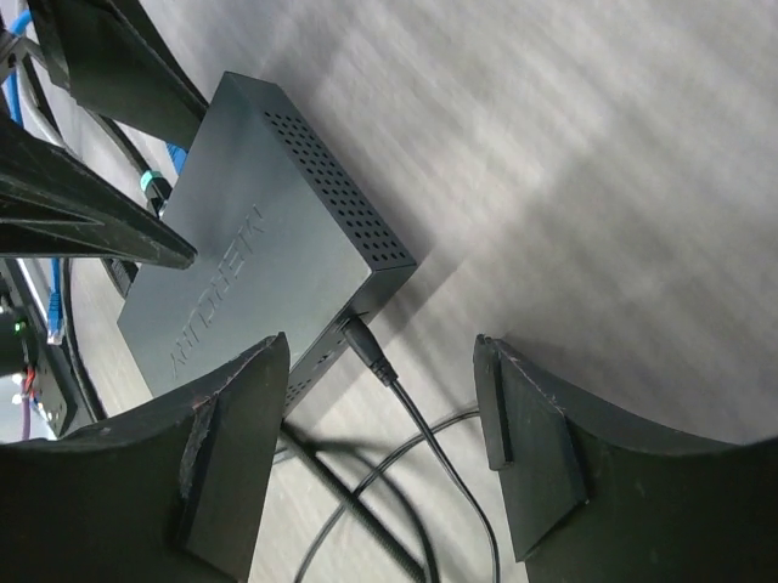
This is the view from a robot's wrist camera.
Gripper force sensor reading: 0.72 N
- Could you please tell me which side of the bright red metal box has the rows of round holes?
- The metal box is actually dark grey rather than bright red, and the rows of round holes are on its upper-right side.
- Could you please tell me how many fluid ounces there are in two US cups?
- There are 16 US fluid ounces in two US cups.
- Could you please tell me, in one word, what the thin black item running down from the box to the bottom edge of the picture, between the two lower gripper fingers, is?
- Cable.
- What lateral offset do the fingertips have to make up to be aligned with the black power plug located at x=368, y=346?
- Left 0.5 centimetres
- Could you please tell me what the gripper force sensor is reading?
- The gripper force sensor is reading 0.72 N.
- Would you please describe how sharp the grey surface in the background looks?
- The grey surface looks soft and somewhat blurry, with little fine detail visible.
